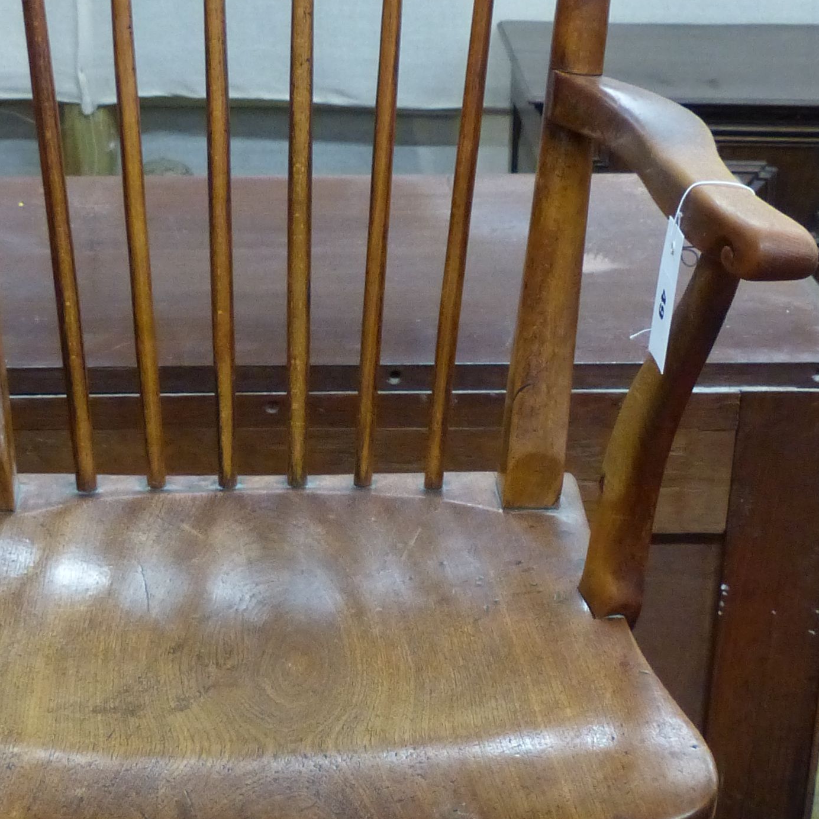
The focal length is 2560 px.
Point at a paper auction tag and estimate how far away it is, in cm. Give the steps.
Location: (666, 292)
Edge pixels: (656, 368), (682, 202)
Apparent span = sqrt((682 - 656)^2 + (368 - 202)^2) = 168 px
Actual span ≈ 8.8 cm
Distance = focal length * actual span / apparent span = 2560 * 8.8 / 168 = 134.1 cm
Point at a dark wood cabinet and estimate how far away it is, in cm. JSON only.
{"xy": [711, 489], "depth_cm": 182.3}
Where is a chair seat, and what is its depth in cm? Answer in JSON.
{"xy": [249, 695], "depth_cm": 134.2}
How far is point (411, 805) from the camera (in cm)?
125.4
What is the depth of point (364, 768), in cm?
127.9
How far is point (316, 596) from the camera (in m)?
1.438
